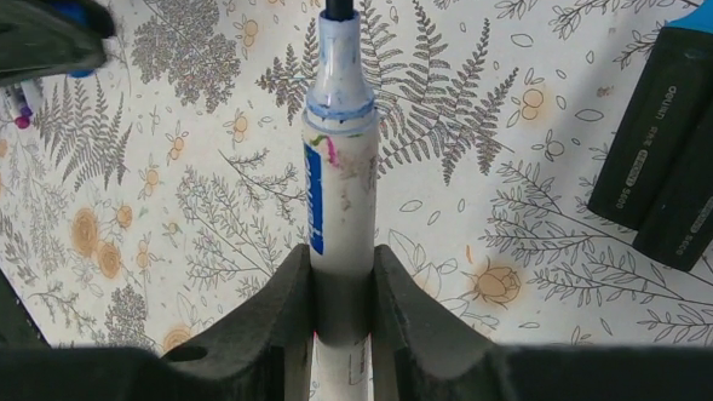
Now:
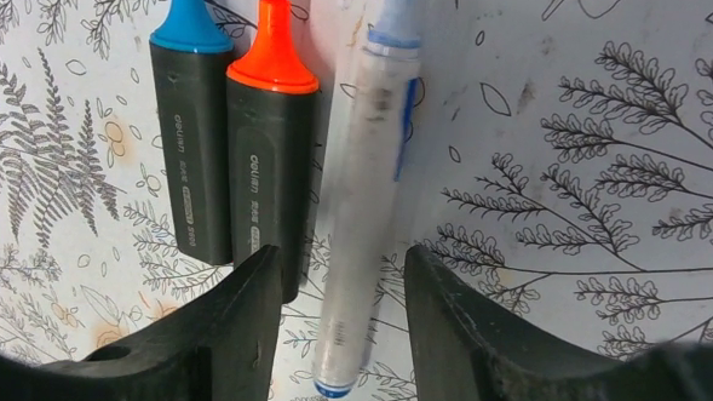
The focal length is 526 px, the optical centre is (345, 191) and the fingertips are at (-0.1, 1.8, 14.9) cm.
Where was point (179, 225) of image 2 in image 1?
[609, 186]
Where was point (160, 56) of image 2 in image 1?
[682, 36]
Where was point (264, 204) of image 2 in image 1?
out of view
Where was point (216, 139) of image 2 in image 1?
[690, 119]
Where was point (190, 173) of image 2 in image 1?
[656, 139]
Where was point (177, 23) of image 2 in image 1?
[710, 14]
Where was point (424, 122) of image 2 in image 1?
out of view
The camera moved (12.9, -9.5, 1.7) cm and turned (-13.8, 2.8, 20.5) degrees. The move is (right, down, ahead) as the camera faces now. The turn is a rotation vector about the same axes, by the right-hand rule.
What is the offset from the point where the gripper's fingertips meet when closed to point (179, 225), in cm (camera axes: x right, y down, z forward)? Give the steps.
In image 1: (609, 186)
Lens distortion: small
Corrected for the turn = (609, 186) rotated by (13.8, -2.8, -20.5) degrees = (549, -31)
Shift in x = 549 - 179 = 370 px
Pixels from centre = 549 - 345 = 204 px
Depth = (focal length * move right - pixels from centre * move ahead) / shift = (526 * 12.9 - 204 * 1.7) / 370 = (6785.4 - 346.8) / 370 = 6438.6 / 370 = 17.4 cm
Right of the camera = (x - centre x) * depth / focal length = (179 - 345) * 17.4 / 526 = -5.5 cm
Down from the camera = (y - centre y) * depth / focal length = (225 - 191) * 17.4 / 526 = 1.1 cm
From the fingertips = (right, down, depth) - fingertips = (-5.5, 1.1, 17.4) - (-0.1, 1.8, 14.9) = (-5.4, -0.7, 2.5) cm
Between the fingers? no
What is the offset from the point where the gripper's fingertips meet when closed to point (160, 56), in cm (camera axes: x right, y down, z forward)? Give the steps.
In image 1: (682, 36)
Lens distortion: small
Corrected for the turn = (682, 36) rotated by (13.8, -2.8, -20.5) degrees = (584, -228)
Shift in x = 584 - 160 = 424 px
Pixels from centre = 584 - 345 = 239 px
Depth = (focal length * move right - pixels from centre * move ahead) / shift = (526 * 12.9 - 239 * 1.7) / 424 = (6785.4 - 406.3) / 424 = 6379.1 / 424 = 15.0 cm
Right of the camera = (x - centre x) * depth / focal length = (160 - 345) * 15.0 / 526 = -5.3 cm
Down from the camera = (y - centre y) * depth / focal length = (56 - 191) * 15.0 / 526 = -3.8 cm
From the fingertips = (right, down, depth) - fingertips = (-5.3, -3.8, 15.0) - (-0.1, 1.8, 14.9) = (-5.2, -5.6, 0.1) cm
Between the fingers? no
